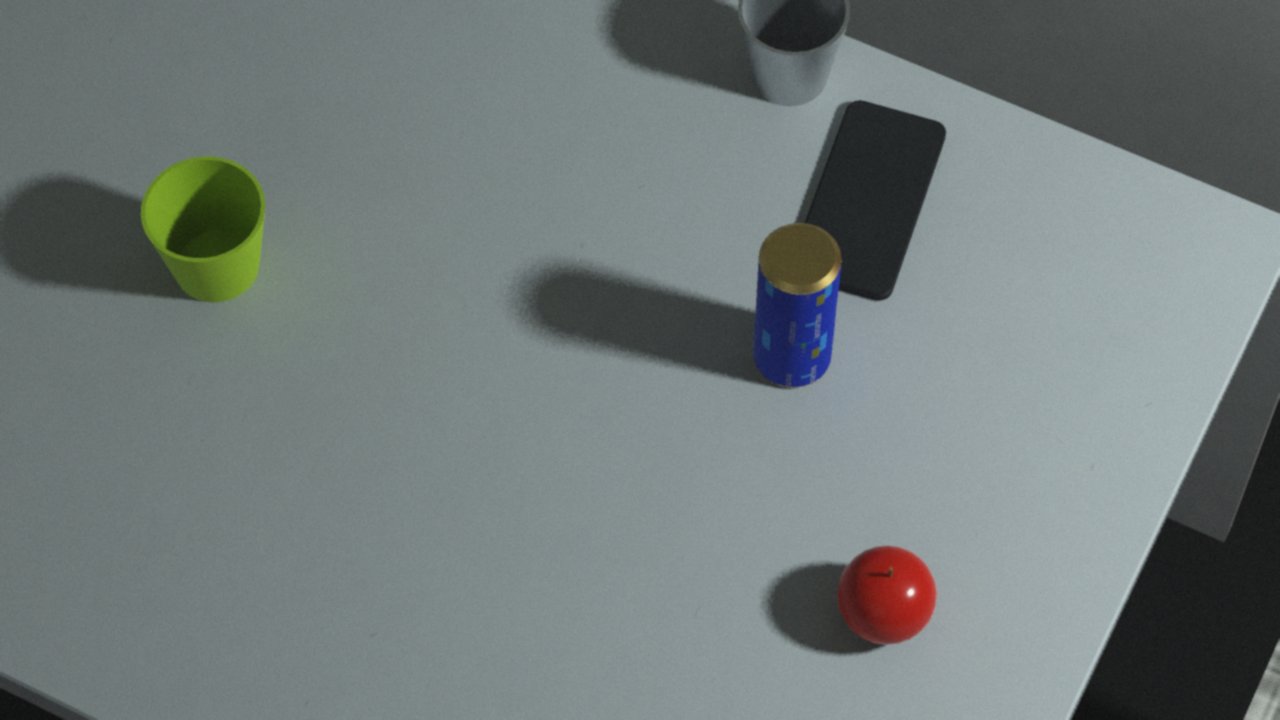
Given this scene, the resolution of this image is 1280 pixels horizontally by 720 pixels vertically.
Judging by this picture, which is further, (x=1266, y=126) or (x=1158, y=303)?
(x=1266, y=126)

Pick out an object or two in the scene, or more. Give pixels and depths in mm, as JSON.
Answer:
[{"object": "can", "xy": [796, 304], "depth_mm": 1995}, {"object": "cup", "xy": [792, 45], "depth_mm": 2228}]

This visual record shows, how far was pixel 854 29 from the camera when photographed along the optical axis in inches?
103.92

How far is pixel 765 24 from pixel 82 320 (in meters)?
0.521

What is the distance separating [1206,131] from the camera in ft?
8.270

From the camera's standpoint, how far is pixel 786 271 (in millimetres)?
1987

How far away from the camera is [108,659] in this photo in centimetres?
200.4

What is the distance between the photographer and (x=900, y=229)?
7.049 feet

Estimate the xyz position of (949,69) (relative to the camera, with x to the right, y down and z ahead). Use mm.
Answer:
(261, -245, 2621)

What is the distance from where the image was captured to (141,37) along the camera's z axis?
2.239 m

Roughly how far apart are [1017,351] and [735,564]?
0.250 metres

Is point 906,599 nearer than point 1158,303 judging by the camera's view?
Yes

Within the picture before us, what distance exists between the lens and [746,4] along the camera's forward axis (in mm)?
2165

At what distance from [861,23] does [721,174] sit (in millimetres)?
490

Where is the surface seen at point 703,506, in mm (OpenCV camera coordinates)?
(42, 97, 2056)

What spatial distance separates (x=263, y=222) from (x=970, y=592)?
1.741ft

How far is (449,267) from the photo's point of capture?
2.145 m

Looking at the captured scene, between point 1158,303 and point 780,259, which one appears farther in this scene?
point 1158,303
